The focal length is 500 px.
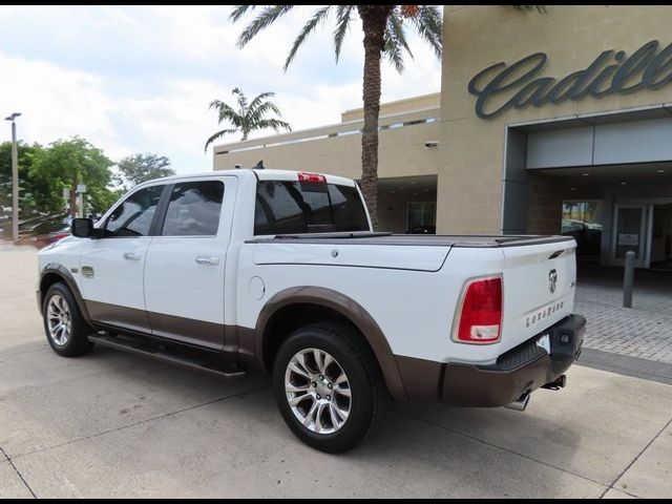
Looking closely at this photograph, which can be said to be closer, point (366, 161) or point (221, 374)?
point (221, 374)

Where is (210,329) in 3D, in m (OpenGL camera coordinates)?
(-0.99, -0.61, -3.97)

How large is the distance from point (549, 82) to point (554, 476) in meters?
10.2

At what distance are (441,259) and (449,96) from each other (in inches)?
440

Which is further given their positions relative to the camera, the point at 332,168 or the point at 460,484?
the point at 332,168

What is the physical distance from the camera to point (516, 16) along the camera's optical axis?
461 inches

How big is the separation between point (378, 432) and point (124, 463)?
1721 mm

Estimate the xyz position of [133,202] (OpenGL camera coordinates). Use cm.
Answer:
(-199, 49, -497)

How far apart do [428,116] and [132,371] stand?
42.1 ft

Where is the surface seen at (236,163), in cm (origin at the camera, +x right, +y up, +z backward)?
(-447, 400, -2273)

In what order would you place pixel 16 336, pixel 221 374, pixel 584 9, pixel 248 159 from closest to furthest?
pixel 221 374 → pixel 16 336 → pixel 584 9 → pixel 248 159

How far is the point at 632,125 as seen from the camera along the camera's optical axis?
10797mm

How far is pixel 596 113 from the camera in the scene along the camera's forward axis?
10.6m

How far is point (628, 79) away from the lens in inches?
399

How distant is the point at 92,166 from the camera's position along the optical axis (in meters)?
35.5

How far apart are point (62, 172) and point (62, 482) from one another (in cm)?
3705

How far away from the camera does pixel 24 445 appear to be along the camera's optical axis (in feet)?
11.1

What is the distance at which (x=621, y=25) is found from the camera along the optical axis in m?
10.2

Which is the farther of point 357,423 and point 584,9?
point 584,9

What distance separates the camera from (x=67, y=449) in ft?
11.0

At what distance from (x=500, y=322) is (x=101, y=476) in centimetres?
252

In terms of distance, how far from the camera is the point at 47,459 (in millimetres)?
3211

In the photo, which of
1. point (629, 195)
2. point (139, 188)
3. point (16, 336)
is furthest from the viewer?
point (629, 195)
